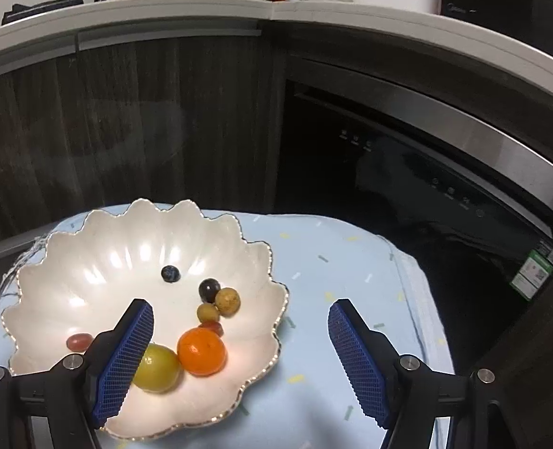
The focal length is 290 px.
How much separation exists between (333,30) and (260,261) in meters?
0.413

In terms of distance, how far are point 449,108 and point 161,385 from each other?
17.90 inches

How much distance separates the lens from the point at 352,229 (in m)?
0.441

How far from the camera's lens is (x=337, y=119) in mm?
500

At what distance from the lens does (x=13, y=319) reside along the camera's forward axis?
185 mm

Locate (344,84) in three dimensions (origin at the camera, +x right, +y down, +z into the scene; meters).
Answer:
(0.123, -0.237, 0.455)

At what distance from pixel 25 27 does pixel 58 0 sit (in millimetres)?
264

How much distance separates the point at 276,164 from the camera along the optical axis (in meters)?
0.692

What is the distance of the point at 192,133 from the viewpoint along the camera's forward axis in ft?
1.816

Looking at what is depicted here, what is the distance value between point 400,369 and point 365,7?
45.0cm

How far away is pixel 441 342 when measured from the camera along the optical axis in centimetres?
28.6

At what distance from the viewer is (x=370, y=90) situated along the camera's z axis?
1.376 feet

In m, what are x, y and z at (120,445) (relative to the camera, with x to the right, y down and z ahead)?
(-0.128, 0.195, 0.174)

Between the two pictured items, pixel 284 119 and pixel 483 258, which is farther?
pixel 284 119

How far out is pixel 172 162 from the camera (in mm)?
561

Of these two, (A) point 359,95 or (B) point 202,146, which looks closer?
(A) point 359,95

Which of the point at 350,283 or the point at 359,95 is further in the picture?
the point at 359,95

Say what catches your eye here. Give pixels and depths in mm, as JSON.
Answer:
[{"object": "blueberry", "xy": [170, 274], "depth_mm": 322}, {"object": "pale blue cloth", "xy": [331, 275], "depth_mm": 370}, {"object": "yellow-green fruit", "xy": [160, 368], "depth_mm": 206}]
